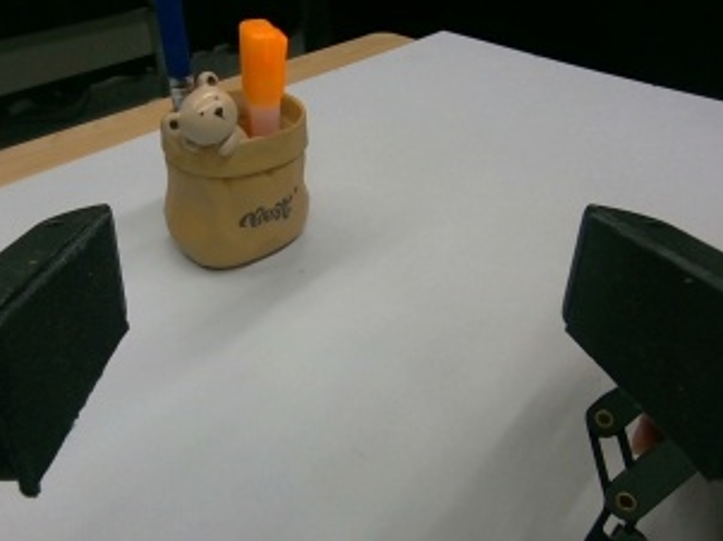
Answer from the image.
Q: The orange marker seen at 262,68: how wide?
A: Approx. 0.022 metres
Q: In the real world, how long is the orange marker seen at 262,68?
A: Approx. 0.054 metres
Q: Which is nearer in depth, the blue pen seen at 173,27 or the tan bag-shaped holder seen at 235,202?
A: The blue pen
